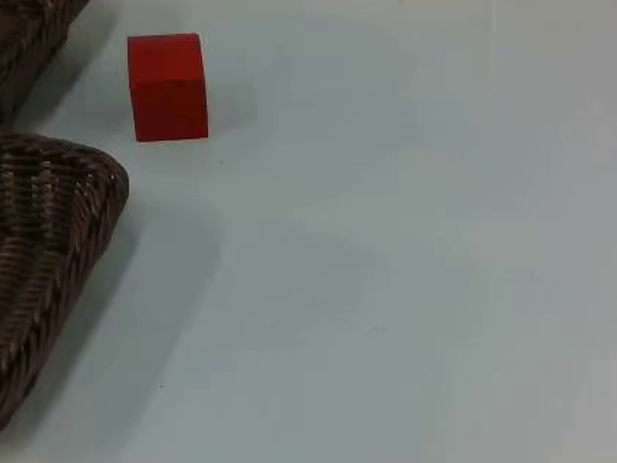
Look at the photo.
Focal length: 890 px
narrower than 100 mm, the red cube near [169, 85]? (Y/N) Y.
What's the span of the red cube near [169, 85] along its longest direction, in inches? 3 in.
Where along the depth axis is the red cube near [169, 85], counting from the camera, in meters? 0.56 m.
